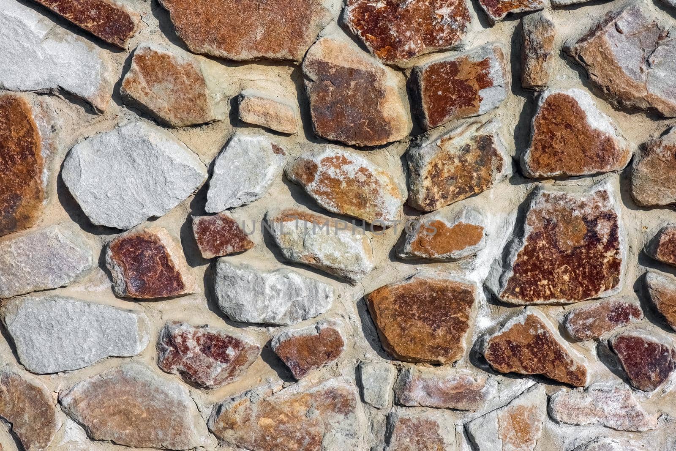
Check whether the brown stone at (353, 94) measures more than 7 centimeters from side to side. yes
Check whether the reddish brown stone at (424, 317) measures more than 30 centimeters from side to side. no
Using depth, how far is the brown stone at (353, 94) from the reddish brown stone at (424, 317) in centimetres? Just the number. 41
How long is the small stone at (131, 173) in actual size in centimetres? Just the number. 25
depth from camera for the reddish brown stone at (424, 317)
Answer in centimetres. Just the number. 140
